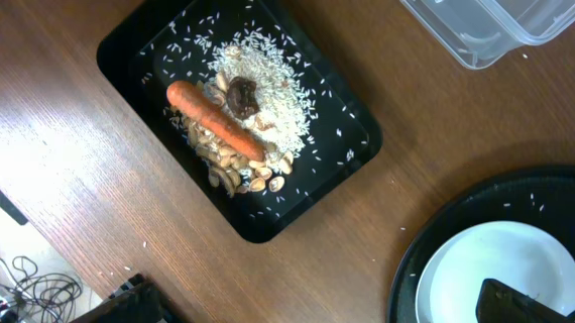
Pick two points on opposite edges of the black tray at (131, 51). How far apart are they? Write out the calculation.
Physical size ≈ 19.5 cm
Opposite edges: (172, 153), (307, 38)
Apparent size = √((307 - 172)² + (153 - 38)²) = 177 px
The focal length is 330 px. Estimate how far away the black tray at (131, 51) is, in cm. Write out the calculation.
Depth = focal length × physical size / apparent size = 330 × 19.5 / 177 = 36.4 cm
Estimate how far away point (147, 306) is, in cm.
8.9
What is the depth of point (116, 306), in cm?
7.6
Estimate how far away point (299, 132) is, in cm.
37.1
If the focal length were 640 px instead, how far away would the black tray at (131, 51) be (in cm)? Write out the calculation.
Depth = focal length × physical size / apparent size = 640 × 19.5 / 177 = 70.5 cm
